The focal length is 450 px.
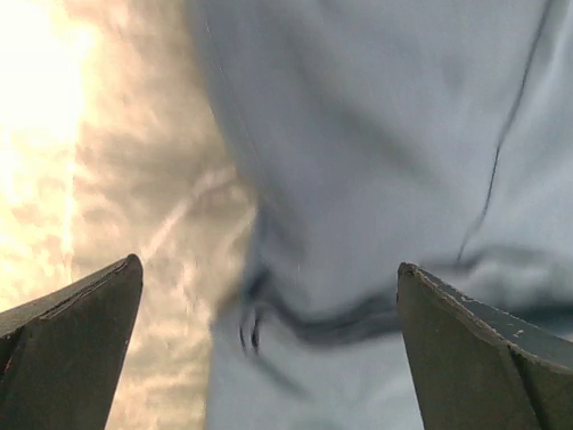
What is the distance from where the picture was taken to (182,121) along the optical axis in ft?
0.621

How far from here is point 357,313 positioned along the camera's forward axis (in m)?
0.259

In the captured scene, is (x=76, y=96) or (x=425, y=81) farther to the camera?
(x=425, y=81)

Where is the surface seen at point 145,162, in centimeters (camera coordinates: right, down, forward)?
(-6.1, -2.3, 19.3)

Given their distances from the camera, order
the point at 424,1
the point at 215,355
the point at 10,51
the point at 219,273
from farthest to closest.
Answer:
the point at 215,355 → the point at 219,273 → the point at 424,1 → the point at 10,51

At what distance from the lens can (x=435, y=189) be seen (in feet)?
0.799

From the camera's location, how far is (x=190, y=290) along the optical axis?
0.764 ft

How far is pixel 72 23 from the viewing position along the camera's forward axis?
161 mm

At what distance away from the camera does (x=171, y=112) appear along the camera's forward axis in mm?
186

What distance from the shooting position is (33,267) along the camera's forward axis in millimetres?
203

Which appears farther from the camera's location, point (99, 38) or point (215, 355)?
point (215, 355)

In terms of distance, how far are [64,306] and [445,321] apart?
0.088 meters

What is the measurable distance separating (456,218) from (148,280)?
0.570ft

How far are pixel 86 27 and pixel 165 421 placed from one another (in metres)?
0.228

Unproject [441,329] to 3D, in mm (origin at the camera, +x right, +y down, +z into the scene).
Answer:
(37, 27, 106)

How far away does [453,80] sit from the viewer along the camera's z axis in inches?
8.43

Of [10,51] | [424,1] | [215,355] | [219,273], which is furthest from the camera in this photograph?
[215,355]

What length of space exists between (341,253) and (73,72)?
0.513 ft

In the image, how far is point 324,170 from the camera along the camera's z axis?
0.218 m

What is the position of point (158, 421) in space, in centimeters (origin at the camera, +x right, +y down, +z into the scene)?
(-7.9, 12.8, 27.5)

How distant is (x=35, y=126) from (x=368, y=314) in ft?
0.639

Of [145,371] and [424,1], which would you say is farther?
[145,371]

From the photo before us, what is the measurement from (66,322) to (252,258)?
13.8cm
